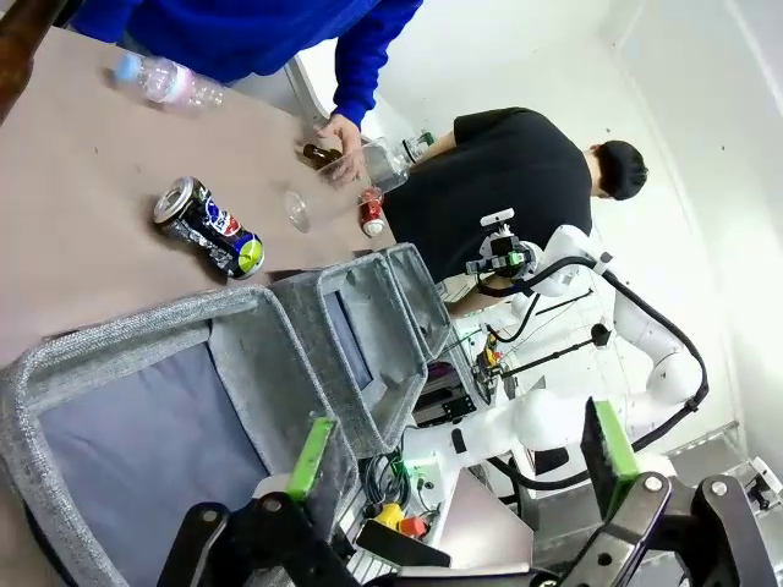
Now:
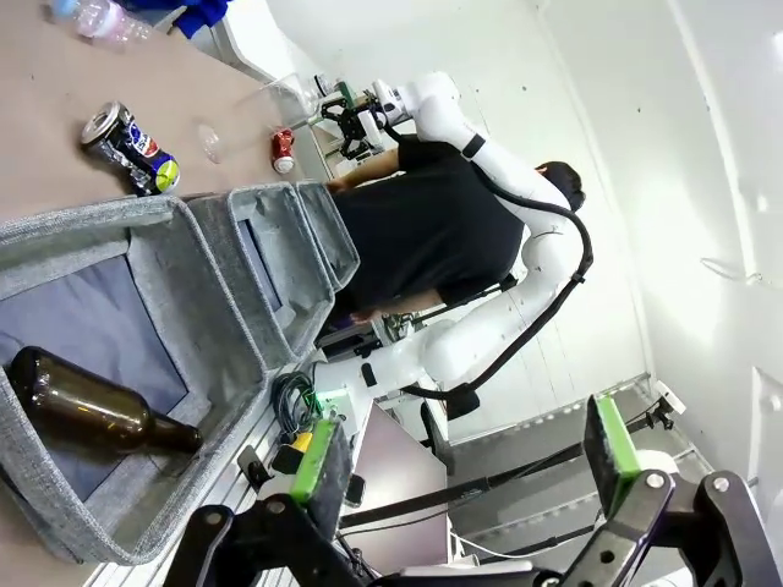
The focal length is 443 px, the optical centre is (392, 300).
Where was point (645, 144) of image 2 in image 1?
[730, 183]
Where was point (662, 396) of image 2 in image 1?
[759, 474]
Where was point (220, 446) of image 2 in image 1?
hidden
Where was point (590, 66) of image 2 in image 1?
[670, 104]
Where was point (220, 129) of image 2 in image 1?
[306, 195]
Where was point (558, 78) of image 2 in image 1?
[640, 118]
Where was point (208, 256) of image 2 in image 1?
[297, 347]
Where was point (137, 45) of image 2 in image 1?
[212, 109]
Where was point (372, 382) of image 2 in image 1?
[462, 448]
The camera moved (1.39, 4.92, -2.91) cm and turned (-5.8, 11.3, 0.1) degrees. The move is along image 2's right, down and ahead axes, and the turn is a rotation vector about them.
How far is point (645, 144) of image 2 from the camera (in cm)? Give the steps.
Match in image 1: (730, 183)
Lens distortion: too large to triangulate
Depth ≈ 236.7 cm
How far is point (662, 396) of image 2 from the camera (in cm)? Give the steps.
Match in image 1: (759, 474)
Lens distortion: too large to triangulate
Depth ≈ 59.0 cm
